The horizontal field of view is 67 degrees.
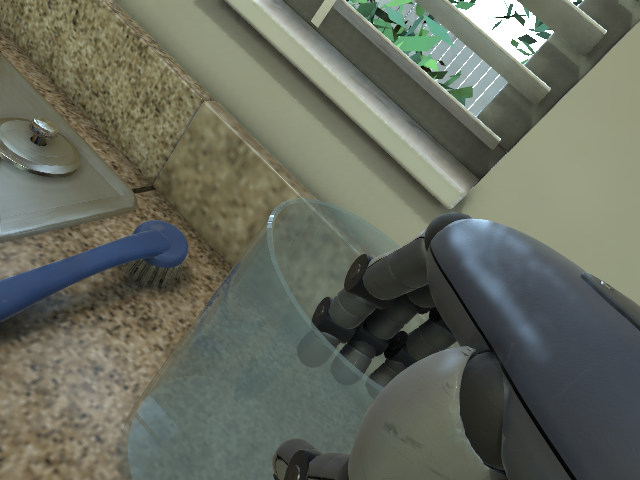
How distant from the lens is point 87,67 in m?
0.460

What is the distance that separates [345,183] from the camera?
0.408 meters

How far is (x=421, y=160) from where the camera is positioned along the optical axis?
359mm

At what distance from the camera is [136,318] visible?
34.0 centimetres

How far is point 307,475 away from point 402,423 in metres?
0.059

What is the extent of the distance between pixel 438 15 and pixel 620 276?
23.9 cm

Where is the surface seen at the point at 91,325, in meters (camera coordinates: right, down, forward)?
(-0.147, 0.055, 0.314)

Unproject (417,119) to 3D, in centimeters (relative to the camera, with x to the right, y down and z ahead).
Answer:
(8.6, -10.7, 43.1)

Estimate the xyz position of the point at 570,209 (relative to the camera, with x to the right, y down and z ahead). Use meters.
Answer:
(0.177, -0.022, 0.345)

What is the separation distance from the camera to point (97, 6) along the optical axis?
44.0 cm

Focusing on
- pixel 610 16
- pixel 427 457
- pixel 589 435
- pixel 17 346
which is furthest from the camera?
pixel 610 16

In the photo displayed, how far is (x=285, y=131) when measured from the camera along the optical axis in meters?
0.419

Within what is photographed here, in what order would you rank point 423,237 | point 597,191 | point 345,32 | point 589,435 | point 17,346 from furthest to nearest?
point 345,32, point 597,191, point 17,346, point 423,237, point 589,435

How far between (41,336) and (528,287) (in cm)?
28.4

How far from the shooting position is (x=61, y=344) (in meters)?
0.292

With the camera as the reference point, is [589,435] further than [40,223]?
No

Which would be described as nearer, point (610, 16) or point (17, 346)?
point (17, 346)

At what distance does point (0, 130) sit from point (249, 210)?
199mm

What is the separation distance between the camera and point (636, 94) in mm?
315

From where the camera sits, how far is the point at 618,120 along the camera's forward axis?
32.2cm

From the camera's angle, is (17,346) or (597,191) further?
(597,191)

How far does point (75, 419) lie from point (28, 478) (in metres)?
0.037

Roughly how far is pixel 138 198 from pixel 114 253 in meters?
0.132
